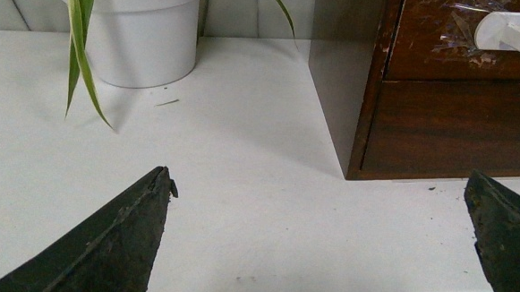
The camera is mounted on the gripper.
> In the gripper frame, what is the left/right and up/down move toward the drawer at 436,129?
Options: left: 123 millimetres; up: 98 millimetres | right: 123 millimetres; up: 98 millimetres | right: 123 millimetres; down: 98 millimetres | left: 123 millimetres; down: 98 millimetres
right: 123 millimetres; down: 98 millimetres
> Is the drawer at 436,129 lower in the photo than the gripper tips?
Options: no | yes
no
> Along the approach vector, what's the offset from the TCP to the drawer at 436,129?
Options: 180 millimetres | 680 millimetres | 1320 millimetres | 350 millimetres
180 millimetres
